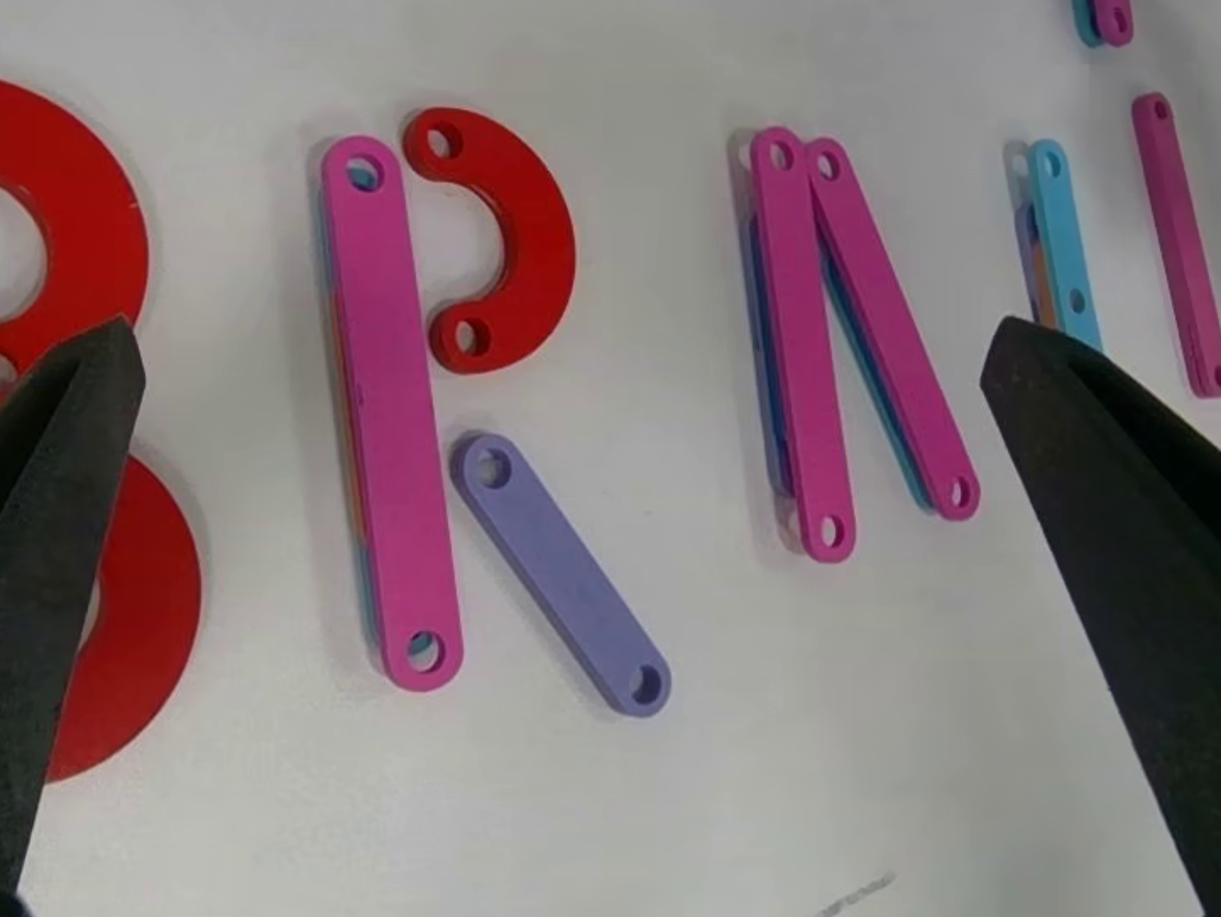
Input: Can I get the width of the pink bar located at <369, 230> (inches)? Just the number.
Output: 0.8
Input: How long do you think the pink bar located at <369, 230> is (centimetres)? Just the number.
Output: 13.0
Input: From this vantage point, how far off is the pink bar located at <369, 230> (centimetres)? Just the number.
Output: 26.0
